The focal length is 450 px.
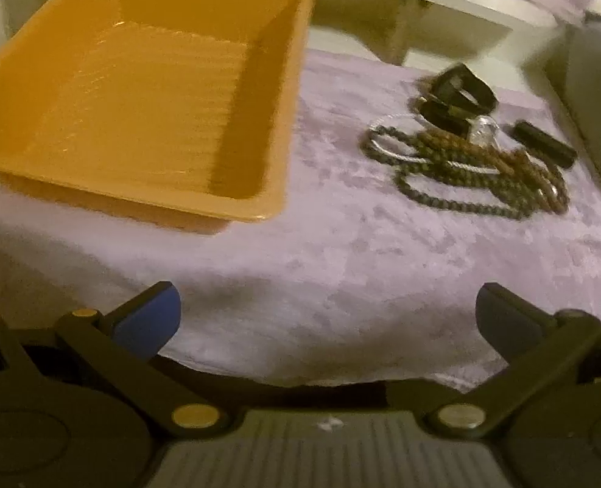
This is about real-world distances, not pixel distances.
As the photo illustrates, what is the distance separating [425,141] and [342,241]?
0.411 feet

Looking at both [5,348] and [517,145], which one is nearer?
[5,348]

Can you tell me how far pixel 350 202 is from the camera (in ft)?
1.06

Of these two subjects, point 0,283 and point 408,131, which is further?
point 408,131

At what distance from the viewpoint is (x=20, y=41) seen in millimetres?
254

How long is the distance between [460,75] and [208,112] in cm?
24.2

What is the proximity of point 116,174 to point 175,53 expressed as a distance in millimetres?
147

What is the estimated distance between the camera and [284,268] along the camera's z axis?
0.930 ft

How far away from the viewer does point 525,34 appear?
483mm

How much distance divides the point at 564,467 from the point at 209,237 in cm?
25.5

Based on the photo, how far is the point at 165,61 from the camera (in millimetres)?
368

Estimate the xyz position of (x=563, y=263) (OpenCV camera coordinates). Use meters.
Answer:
(0.217, 0.022, 0.334)

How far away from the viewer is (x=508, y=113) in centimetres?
43.9

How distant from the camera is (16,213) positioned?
257 mm

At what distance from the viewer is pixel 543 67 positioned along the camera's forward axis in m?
0.52

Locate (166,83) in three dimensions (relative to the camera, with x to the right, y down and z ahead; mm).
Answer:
(-114, -131, 353)

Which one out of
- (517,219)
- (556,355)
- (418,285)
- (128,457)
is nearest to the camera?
(128,457)

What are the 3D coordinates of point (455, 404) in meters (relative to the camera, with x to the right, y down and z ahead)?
(0.023, 0.025, 0.064)

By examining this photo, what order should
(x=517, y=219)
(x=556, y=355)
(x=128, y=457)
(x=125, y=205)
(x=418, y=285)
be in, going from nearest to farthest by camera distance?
(x=128, y=457) → (x=556, y=355) → (x=125, y=205) → (x=418, y=285) → (x=517, y=219)

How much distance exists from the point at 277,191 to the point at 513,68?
455 millimetres

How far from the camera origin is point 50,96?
0.31m

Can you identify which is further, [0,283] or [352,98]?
[352,98]

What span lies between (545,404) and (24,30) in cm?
35.9
